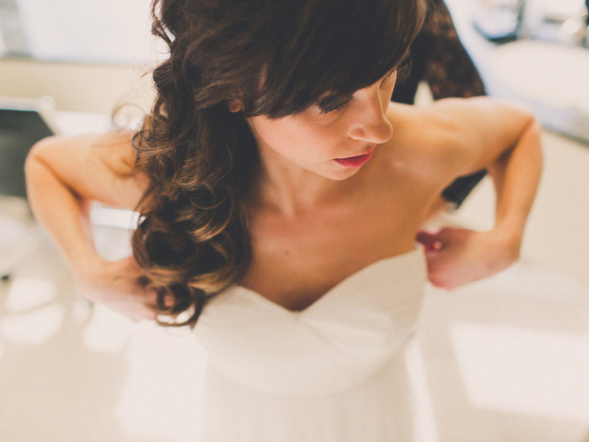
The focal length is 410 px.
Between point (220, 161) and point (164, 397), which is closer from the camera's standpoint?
point (220, 161)

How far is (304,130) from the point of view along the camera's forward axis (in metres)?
0.53

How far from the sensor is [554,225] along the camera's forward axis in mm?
1788

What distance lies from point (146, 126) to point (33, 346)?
1510 millimetres

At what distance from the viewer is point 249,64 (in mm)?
437

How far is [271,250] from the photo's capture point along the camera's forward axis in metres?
0.83

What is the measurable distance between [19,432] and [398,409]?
1392mm

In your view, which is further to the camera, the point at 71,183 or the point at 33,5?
the point at 33,5

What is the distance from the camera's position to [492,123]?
872 millimetres

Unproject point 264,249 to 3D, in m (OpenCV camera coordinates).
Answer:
(-0.06, 0.06, 0.83)

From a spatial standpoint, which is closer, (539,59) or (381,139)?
(381,139)

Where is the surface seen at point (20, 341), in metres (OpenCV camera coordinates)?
(-1.18, 0.52, 1.71)

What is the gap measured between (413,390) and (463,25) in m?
1.61

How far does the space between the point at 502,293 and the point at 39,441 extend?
6.63 feet

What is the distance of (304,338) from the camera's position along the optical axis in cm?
81

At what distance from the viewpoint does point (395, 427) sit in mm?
894

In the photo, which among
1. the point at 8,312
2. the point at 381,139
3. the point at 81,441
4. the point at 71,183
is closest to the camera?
the point at 381,139

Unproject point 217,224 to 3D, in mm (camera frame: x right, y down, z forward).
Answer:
(-137, 7, 723)

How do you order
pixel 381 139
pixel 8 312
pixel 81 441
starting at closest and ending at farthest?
pixel 381 139
pixel 81 441
pixel 8 312

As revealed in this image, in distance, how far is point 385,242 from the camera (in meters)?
0.86

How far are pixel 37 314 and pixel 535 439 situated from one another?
2077 millimetres

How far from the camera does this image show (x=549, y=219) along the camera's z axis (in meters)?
1.79

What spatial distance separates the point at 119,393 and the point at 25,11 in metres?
1.91
